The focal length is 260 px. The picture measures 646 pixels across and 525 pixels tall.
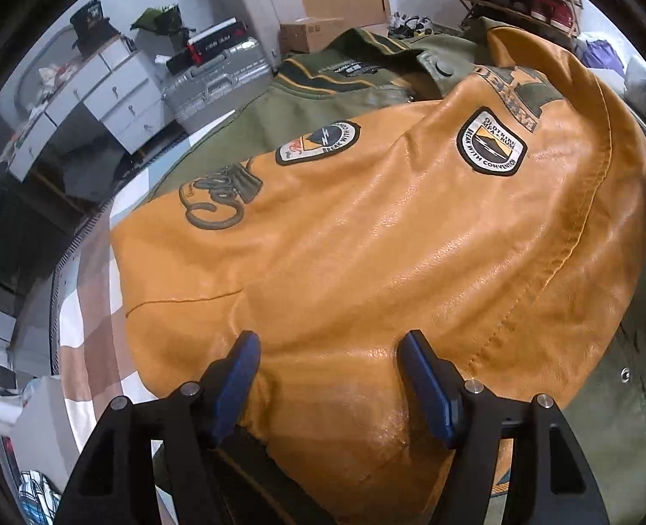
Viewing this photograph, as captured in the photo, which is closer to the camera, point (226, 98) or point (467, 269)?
point (467, 269)

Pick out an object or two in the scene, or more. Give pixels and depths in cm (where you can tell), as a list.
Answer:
- cardboard box (308,32)
- checked bedsheet (94,299)
- silver suitcase (218,85): 83.0 cm

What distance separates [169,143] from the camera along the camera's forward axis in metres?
1.080

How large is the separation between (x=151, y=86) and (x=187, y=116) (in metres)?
0.318

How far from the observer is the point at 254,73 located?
858 millimetres

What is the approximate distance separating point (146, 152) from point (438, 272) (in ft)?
4.901

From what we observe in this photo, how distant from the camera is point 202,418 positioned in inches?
2.69

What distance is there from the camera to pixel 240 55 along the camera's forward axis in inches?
30.23

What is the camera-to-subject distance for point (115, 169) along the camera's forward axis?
1.040m

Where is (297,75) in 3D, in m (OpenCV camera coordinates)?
(-0.030, -0.204, 0.233)

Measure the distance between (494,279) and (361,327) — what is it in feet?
0.254

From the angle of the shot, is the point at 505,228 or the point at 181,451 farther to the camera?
the point at 505,228

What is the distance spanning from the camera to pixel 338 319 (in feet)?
0.418

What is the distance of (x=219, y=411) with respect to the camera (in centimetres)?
7.2

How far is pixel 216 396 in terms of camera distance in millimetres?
77

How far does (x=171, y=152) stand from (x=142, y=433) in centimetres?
34.0

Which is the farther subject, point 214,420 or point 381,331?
point 381,331

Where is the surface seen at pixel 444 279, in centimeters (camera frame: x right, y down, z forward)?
(6.3, 0.8, 12.5)
